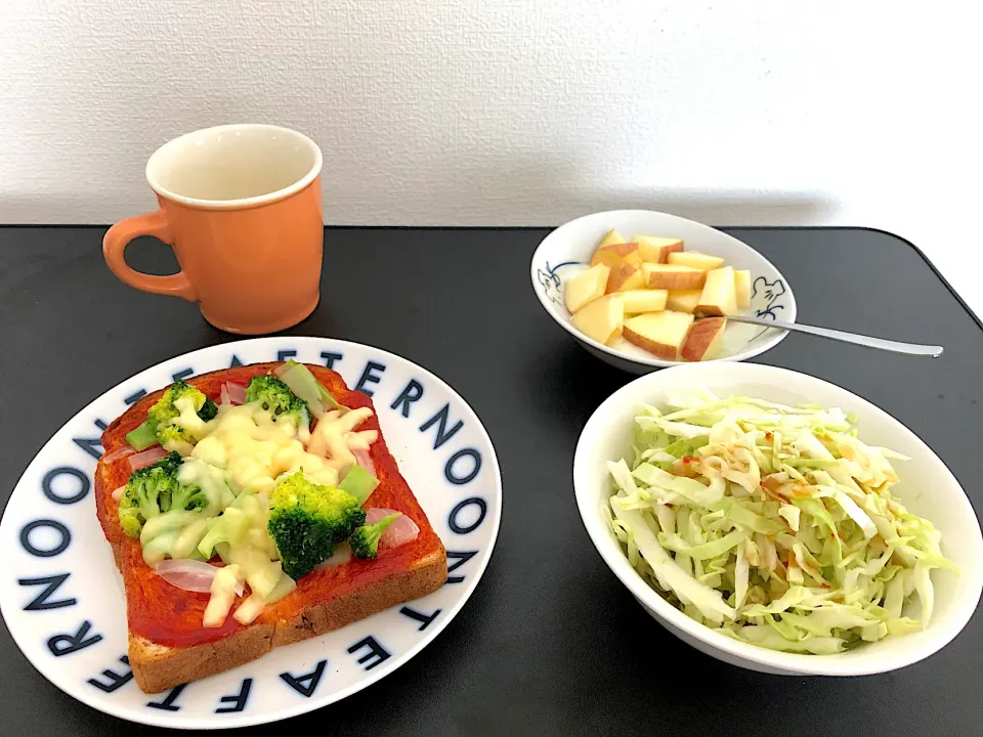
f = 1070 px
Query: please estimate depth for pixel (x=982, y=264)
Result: Roughly 25.6 inches.
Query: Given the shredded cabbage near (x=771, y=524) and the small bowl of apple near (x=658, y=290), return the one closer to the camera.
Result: That's the shredded cabbage.
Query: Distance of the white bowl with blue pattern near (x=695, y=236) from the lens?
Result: 21.8 inches or so.
